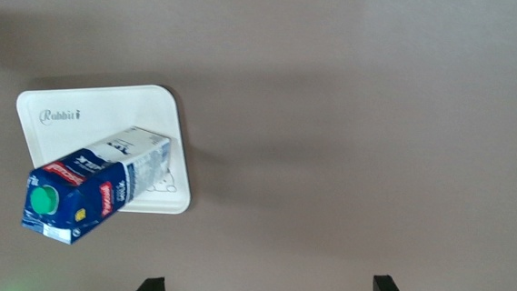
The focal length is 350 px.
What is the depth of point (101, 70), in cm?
56.2
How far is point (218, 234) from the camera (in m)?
0.61
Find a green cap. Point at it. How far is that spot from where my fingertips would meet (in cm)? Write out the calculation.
Where the fingertips would meet: pixel (269, 282), depth ~ 16.4 cm
Green cap: pixel (43, 197), depth ~ 39.2 cm
Forward = object depth - fingertip depth = 39.2 - 16.4 = 22.8 cm
Right of the fingertips ~ -27.0 cm
Down from the fingertips ~ -1.1 cm
Total distance = sqrt(forward**2 + right**2 + down**2) = sqrt(22.8**2 + (-27.0)**2 + (-1.1)**2) = 35.4 cm
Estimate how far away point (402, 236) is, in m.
0.54
